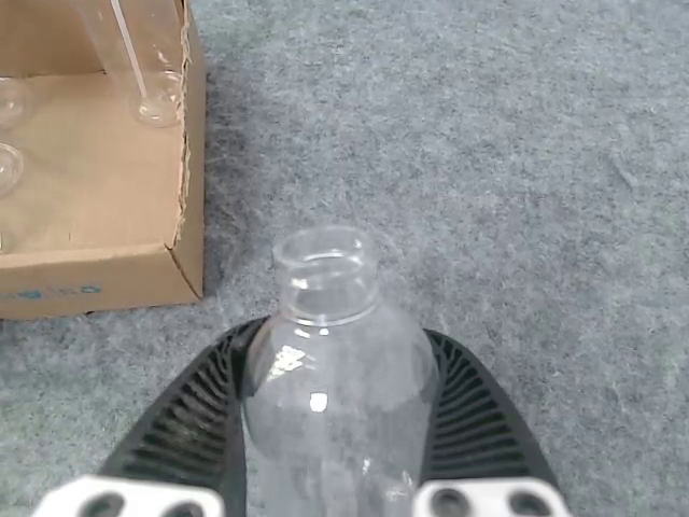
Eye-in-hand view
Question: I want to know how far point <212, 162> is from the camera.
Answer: 26.3 cm

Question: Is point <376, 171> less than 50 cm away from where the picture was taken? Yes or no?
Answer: Yes

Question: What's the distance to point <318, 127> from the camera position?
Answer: 27.3 cm

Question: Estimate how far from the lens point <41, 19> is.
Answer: 25.3 cm

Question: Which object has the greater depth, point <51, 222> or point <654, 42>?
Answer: Point <654, 42>

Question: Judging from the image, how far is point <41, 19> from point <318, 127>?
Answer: 15.2 cm

